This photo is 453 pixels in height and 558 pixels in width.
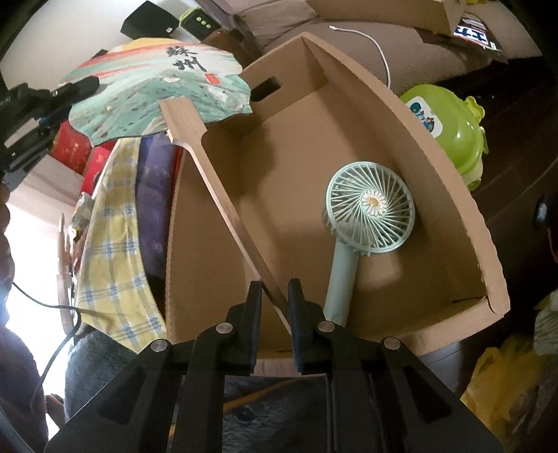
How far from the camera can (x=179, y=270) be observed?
0.651 feet

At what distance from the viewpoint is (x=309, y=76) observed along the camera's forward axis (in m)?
0.293

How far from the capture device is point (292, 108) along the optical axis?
0.336m

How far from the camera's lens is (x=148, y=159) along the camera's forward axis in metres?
0.282

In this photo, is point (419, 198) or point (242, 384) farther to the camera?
point (242, 384)

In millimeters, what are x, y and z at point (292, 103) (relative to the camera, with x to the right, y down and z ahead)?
(35, -232, 341)

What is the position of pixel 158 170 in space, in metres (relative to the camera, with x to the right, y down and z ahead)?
(-0.182, -0.095, 0.294)

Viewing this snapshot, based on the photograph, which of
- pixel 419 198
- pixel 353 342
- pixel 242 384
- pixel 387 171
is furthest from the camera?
pixel 242 384

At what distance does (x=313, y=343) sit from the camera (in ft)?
0.235

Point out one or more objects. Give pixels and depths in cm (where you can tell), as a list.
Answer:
- ribbed mint handheld electric fan (370,209): 16.5 cm
- paper fan (159,94)
- open corrugated cardboard box (453,195): 7.4 cm

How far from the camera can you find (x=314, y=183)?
26.0cm

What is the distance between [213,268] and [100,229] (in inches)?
5.65

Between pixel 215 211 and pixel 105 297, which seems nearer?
pixel 105 297

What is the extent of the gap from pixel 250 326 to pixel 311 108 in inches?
13.32

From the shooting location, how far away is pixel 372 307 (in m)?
0.172

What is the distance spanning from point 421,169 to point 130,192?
0.297m

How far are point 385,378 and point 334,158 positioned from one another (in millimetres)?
249

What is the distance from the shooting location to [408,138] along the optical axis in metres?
0.102
